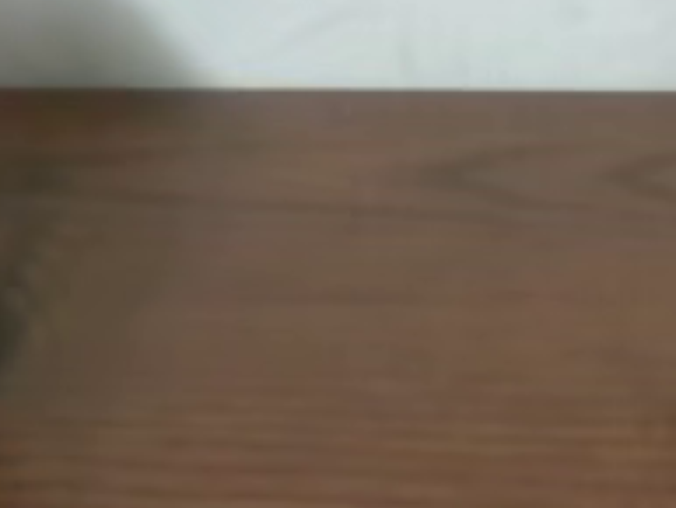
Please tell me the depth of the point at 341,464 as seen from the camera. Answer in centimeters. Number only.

36.3

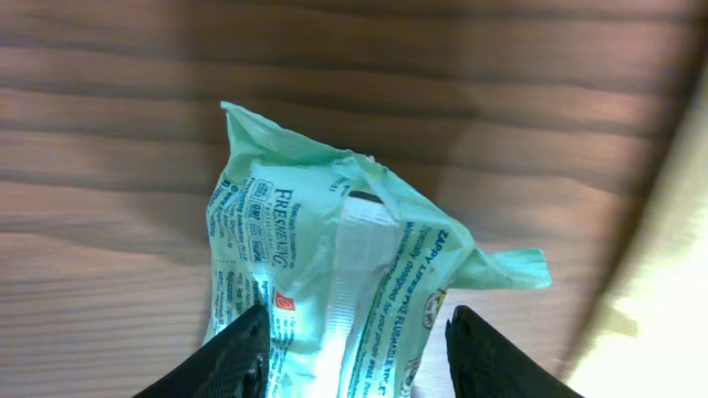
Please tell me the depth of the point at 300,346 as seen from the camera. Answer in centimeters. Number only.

8.4

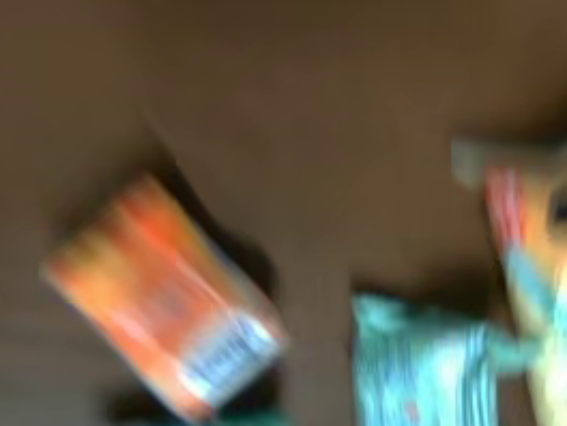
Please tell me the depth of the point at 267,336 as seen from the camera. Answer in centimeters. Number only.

25.8

